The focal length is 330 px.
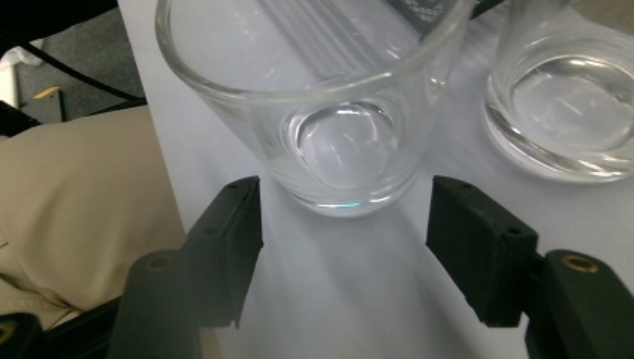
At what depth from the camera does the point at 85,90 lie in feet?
4.108

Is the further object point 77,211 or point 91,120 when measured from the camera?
point 91,120

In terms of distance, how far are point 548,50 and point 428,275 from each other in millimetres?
112

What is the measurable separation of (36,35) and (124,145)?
1224 mm

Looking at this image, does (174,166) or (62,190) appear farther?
(62,190)

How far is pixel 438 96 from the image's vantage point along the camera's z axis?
14.8cm

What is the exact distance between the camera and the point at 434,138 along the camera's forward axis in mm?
142

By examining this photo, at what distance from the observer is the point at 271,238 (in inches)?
5.49

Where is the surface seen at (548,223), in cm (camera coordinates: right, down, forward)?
(8.5, 1.6, 11.8)

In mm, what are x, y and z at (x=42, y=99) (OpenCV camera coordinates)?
(-1080, -319, 1273)

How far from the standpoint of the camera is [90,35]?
139.4 cm

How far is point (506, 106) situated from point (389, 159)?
0.173 ft

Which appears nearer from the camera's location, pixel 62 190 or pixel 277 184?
pixel 277 184

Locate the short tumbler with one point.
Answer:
[329, 112]

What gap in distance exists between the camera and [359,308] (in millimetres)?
120

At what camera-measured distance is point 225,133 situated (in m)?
0.169

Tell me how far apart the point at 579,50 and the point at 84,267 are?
1.152 feet

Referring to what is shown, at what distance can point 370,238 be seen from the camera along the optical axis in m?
0.130
